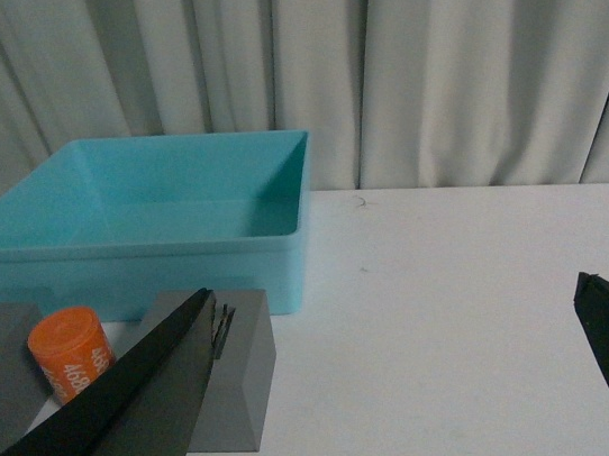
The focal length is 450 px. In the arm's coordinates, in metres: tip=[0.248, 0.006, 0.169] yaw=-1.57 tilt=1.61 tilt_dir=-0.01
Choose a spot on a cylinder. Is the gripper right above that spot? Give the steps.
Cylinder: at (71, 353)
Where the gripper would land: below the image
Gap right in the image ≈ -0.205 m
Gap up in the image ≈ 0.147 m
Image right, in the arm's axes = (cos(yaw), sin(yaw)) = (cos(-1.57), sin(-1.57)) = (0.001, -1.000)
Image up, in the arm's axes = (-sin(yaw), cos(yaw)) = (1.000, 0.001)
Move = gap right · image right + gap up · image up = -0.205 · (0.001, -1.000) + 0.147 · (1.000, 0.001) = (0.147, 0.205) m
New position = tip + move = (0.248, 0.006) + (0.147, 0.205) = (0.395, 0.211) m
Distance to move = √(0.147² + 0.205²) = 0.252 m
Lined up (within 0.02 m)? 0.252 ≥ 0.02, so no
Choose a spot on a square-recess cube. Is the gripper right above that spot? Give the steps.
Square-recess cube: at (242, 390)
Where the gripper would land: below the image
Gap right in the image ≈ -0.078 m
Gap up in the image ≈ 0.116 m
Image right, in the arm's axes = (cos(yaw), sin(yaw)) = (cos(-1.57), sin(-1.57)) = (0.001, -1.000)
Image up, in the arm's axes = (-sin(yaw), cos(yaw)) = (1.000, 0.001)
Move = gap right · image right + gap up · image up = -0.078 · (0.001, -1.000) + 0.116 · (1.000, 0.001) = (0.116, 0.078) m
New position = tip + move = (0.248, 0.006) + (0.116, 0.078) = (0.364, 0.084) m
Distance to move = √(0.116² + 0.078²) = 0.140 m
Lined up (within 0.02 m)? 0.140 ≥ 0.02, so no
